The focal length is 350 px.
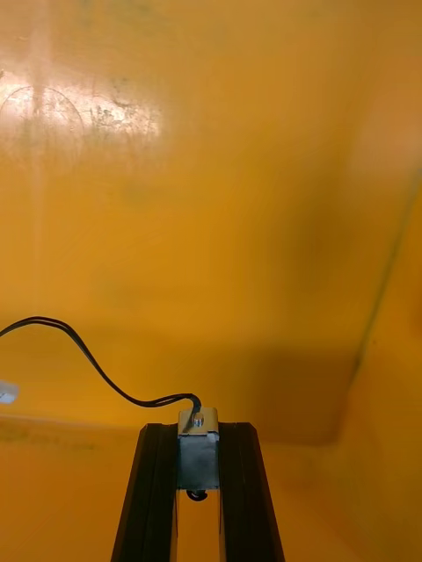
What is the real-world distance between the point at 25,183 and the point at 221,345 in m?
0.11

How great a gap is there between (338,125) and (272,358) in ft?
0.34

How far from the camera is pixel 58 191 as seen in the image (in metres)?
0.14

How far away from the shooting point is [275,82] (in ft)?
0.42

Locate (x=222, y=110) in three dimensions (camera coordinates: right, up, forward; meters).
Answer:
(0.008, 0.061, 0.130)

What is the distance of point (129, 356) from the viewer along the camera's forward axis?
0.526 feet

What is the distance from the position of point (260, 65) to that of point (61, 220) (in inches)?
3.83

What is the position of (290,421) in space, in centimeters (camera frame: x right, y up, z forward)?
(4.5, -7.6, 17.6)

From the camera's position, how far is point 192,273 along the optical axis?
14.9 centimetres

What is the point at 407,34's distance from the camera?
0.12 metres

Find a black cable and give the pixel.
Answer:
[98,369]

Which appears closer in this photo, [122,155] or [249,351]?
[122,155]

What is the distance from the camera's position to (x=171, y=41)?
122 mm

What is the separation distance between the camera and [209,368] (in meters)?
0.16

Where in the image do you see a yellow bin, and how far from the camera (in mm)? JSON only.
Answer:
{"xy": [212, 176], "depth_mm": 137}

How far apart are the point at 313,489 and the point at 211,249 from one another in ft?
0.40

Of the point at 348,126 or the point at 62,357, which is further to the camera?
the point at 62,357

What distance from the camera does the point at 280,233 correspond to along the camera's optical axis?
0.14 metres

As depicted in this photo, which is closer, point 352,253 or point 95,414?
point 352,253
